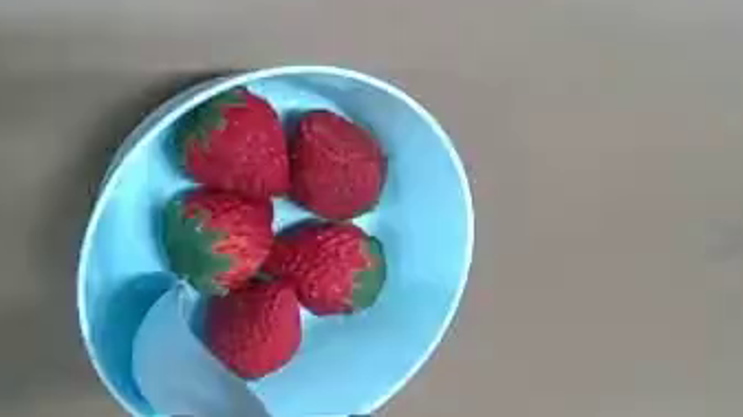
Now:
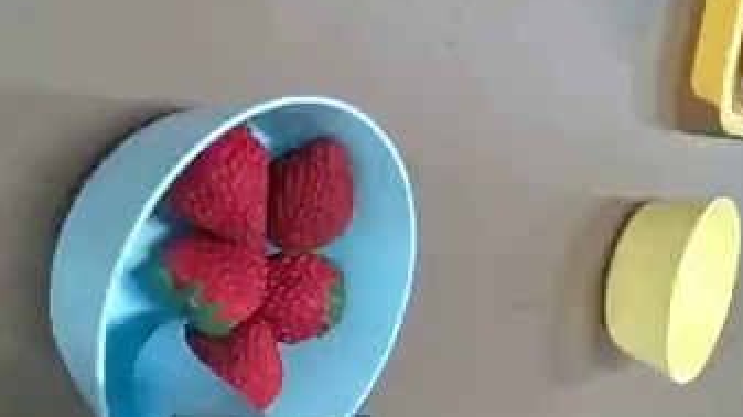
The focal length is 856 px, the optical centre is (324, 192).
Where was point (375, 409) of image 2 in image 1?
[507, 364]
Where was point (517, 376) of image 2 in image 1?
[722, 331]
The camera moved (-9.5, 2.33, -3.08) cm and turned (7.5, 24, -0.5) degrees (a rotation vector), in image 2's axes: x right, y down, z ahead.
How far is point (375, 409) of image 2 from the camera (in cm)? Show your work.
In image 1: (507, 364)
Lens distortion: small
Without the rotation = (507, 364) rotated by (-7.5, -24, 0.5) degrees = (141, 486)
Disparity in x = 141 - 375 = -234 px
Pixels from centre = 141 - 324 = -183 px
Depth = (focal length * move right - pixels from centre * move ahead) / disparity = (856 * (-9.5) - (-183) * (-3.08)) / (-234) = (-8132 - 563.64) / (-234) = -8695.64 / (-234) = 37.2 cm
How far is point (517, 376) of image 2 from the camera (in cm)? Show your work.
In image 1: (722, 331)
Lens distortion: small
Without the rotation = (722, 331) rotated by (-7.5, -24, 0.5) degrees = (341, 433)
Disparity in x = 341 - 517 = -176 px
Pixels from centre = 341 - 324 = 17 px
Depth = (focal length * move right - pixels from centre * move ahead) / disparity = (856 * (-9.5) - 17 * (-3.08)) / (-176) = (-8132 - (-52.36)) / (-176) = -8079.64 / (-176) = 45.9 cm
